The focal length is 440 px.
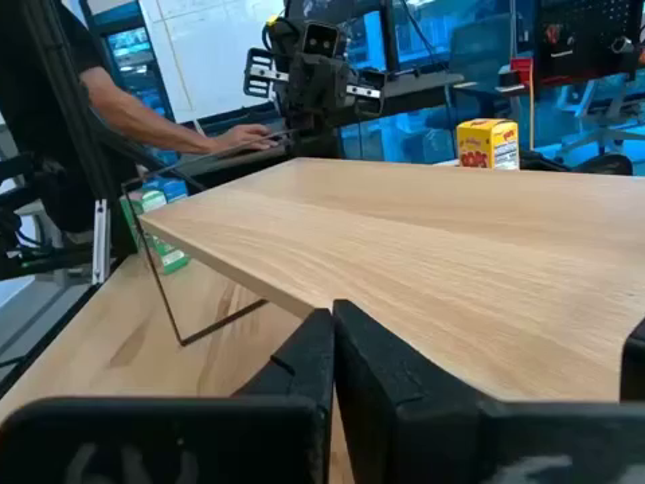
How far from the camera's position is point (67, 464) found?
35mm

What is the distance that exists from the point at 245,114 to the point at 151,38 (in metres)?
0.86

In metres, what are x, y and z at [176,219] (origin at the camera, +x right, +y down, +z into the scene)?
(-0.126, -0.019, 0.367)

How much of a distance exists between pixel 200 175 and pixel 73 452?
43.84 inches

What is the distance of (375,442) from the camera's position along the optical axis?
0.229ft

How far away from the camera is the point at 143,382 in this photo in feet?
1.33

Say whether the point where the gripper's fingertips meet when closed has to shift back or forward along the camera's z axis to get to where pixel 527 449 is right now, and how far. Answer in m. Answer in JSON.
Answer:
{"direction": "back", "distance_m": 0.073}

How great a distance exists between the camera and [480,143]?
0.60 meters

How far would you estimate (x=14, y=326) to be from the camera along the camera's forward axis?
8.522 feet

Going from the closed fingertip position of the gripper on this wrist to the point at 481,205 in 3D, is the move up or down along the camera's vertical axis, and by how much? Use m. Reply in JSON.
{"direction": "up", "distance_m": 0.040}

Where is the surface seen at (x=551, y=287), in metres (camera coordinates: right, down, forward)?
(0.086, 0.017, 0.170)

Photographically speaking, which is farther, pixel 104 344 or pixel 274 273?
pixel 104 344

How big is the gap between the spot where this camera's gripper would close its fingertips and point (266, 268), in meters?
0.13

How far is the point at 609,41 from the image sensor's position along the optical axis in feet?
7.10

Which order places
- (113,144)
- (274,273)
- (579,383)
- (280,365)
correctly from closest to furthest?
(280,365) → (579,383) → (274,273) → (113,144)

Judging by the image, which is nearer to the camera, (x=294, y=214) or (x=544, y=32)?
(x=294, y=214)

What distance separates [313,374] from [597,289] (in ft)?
0.46

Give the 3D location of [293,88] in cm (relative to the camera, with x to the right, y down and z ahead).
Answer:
(-3.7, -19.1, 54.0)

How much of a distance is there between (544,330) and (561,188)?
0.468 ft

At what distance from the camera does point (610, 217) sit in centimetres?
21.5

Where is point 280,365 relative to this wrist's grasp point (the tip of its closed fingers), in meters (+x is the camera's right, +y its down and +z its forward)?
(-0.009, 0.001, -0.039)

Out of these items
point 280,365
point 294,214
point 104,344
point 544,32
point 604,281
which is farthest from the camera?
point 544,32

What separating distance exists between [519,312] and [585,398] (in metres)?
0.04

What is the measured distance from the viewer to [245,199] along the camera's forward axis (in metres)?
0.38

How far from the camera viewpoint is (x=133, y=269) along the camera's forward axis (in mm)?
698

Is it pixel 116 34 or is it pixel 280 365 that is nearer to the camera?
pixel 280 365

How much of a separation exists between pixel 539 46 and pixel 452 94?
137.6cm
